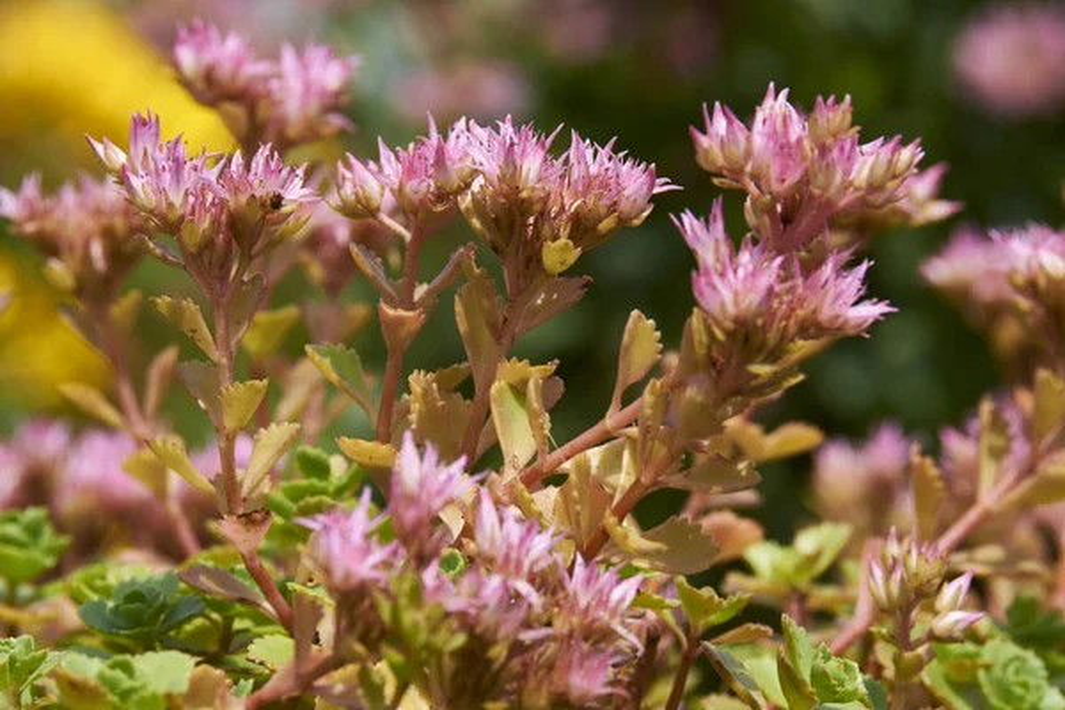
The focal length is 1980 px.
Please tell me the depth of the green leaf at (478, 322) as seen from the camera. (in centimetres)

32

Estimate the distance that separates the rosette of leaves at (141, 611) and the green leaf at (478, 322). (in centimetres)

7

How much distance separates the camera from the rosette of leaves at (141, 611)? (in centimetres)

32

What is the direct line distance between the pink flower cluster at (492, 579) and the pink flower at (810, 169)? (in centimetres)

8

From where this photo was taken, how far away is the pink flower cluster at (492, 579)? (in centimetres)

27

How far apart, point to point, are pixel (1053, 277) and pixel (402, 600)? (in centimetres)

16

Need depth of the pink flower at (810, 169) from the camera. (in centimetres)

31

